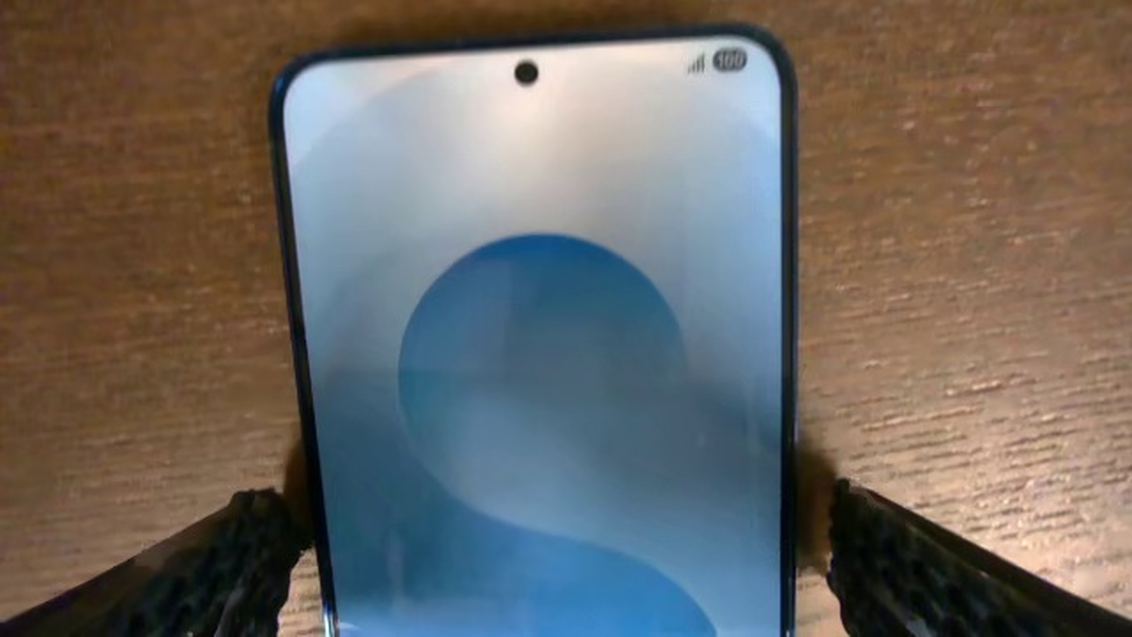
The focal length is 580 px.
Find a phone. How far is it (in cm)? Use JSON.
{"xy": [536, 186], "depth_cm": 8.3}
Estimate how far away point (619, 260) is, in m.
0.08
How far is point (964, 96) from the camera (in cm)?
9.0
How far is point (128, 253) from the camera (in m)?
0.09
